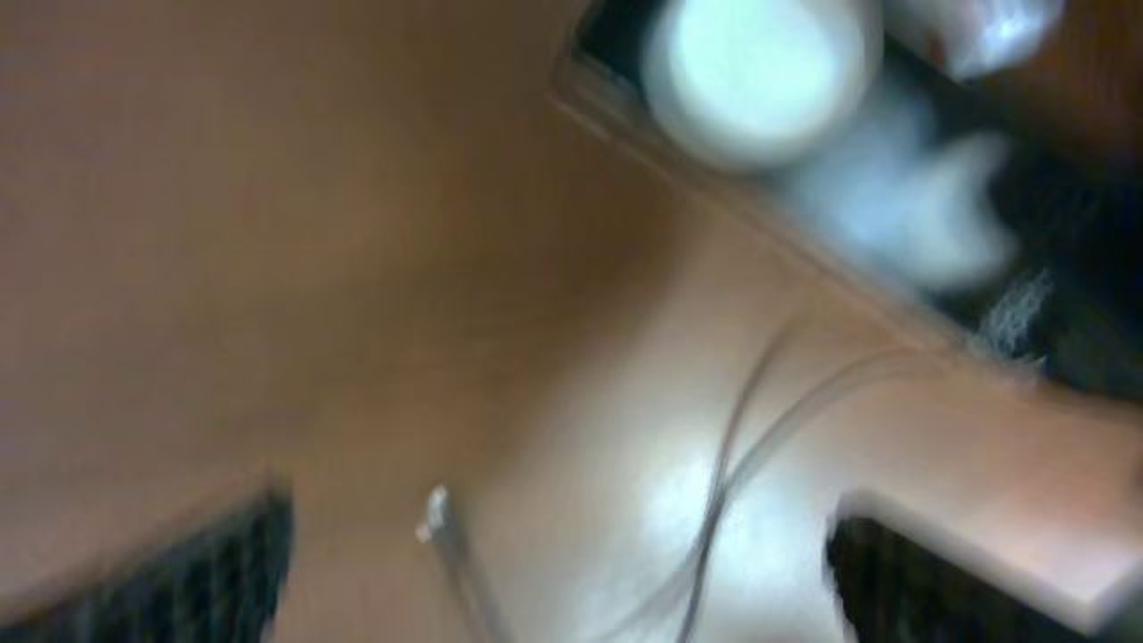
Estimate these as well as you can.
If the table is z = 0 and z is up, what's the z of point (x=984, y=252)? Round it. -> It's 17 cm up.
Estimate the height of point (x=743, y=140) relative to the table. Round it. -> Its height is 15 cm.
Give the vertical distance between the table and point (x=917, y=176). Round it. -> Its height is 16 cm.
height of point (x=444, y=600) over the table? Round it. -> It's 0 cm up.
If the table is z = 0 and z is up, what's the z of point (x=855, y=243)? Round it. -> It's 16 cm up.
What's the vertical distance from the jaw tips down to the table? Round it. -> The tips are 18 cm up.
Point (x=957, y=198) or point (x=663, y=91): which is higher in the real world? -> Point (x=957, y=198) is higher.
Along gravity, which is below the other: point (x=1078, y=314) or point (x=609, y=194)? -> It's point (x=609, y=194).
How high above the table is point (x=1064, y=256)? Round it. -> Its height is 18 cm.
